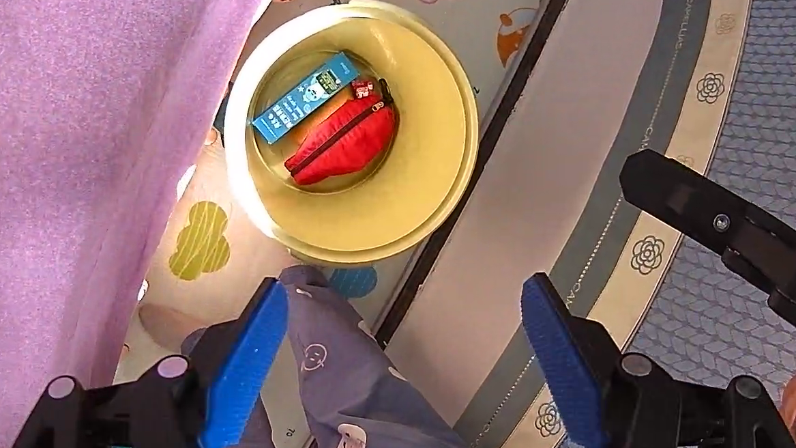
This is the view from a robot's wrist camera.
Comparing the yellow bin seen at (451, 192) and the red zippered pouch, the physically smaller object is the red zippered pouch.
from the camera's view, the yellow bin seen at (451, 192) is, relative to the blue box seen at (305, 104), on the right.
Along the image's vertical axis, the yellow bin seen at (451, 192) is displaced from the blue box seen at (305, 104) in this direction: down.
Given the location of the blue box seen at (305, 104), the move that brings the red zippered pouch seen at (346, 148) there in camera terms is 57 mm left, 64 mm up and 31 mm back.
